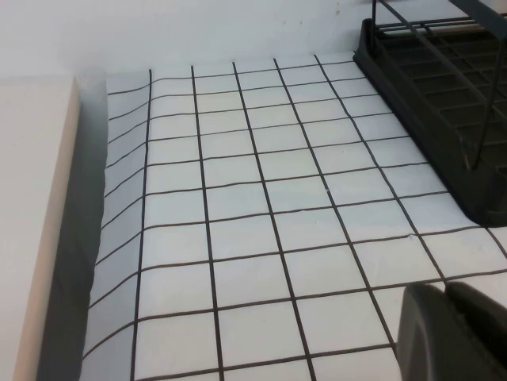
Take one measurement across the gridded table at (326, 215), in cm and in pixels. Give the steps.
Physical span ≈ 29.9 cm
Endpoints: (103, 217), (463, 215)
Span in pixels = sqrt((463 - 103)^2 + (217 - 215)^2) = 360 px
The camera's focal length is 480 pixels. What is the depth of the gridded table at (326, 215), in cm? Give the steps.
Distance from the camera = focal length * physical span / span in pixels = 480 * 29.9 / 360 = 39.9 cm
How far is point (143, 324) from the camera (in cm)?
32.0
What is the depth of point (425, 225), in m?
0.388
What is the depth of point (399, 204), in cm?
40.8
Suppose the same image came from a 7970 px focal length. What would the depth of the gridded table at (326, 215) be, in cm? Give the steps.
Distance from the camera = focal length * physical span / span in pixels = 7970 * 29.9 / 360 = 662.0 cm
